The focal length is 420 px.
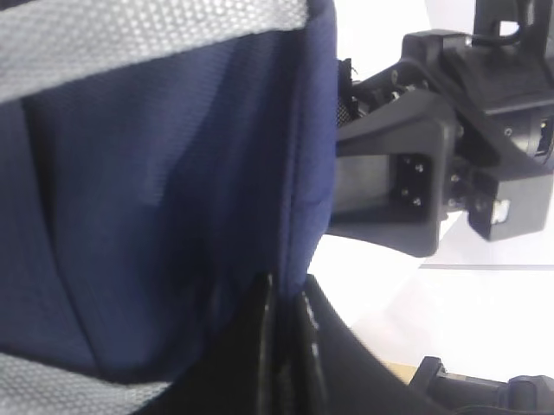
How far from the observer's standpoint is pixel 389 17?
2.043 ft

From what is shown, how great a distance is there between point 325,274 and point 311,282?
351 millimetres

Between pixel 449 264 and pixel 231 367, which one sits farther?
pixel 449 264

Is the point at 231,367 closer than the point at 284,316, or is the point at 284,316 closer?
the point at 231,367

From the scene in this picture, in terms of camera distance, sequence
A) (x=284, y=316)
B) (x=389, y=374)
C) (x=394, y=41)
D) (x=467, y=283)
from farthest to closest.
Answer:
(x=467, y=283) > (x=394, y=41) > (x=284, y=316) > (x=389, y=374)

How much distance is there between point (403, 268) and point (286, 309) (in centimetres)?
52.6

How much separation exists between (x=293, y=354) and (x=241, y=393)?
36 millimetres

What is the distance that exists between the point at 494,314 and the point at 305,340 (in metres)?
0.992

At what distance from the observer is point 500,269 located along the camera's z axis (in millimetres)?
901

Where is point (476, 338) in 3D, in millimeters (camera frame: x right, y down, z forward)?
(446, 326, 964)

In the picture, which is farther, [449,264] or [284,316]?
[449,264]

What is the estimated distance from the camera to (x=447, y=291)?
0.987m

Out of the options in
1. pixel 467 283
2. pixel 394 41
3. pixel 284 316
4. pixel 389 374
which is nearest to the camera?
pixel 389 374

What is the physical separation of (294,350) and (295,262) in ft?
0.072

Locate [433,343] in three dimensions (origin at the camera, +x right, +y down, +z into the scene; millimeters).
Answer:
(372, 359, 1026)

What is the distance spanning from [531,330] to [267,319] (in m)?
0.985

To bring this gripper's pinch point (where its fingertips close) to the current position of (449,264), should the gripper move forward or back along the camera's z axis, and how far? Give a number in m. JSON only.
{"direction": "forward", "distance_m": 0.848}

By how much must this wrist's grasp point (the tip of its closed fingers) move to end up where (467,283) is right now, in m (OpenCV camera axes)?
(0.420, 0.168, 0.835)

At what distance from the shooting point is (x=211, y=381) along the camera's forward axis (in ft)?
0.226

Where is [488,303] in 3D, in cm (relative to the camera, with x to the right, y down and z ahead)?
(45.9, 24.0, 93.3)

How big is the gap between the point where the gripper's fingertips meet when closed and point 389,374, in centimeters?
5.2

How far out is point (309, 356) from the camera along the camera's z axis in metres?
0.078

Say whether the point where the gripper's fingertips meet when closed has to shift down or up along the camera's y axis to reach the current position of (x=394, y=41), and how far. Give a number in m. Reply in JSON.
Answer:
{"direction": "up", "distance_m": 0.253}

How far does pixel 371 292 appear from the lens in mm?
524

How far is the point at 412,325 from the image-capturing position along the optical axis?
105.1cm

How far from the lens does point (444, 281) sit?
0.989 m

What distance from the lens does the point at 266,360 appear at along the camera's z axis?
7.9 cm
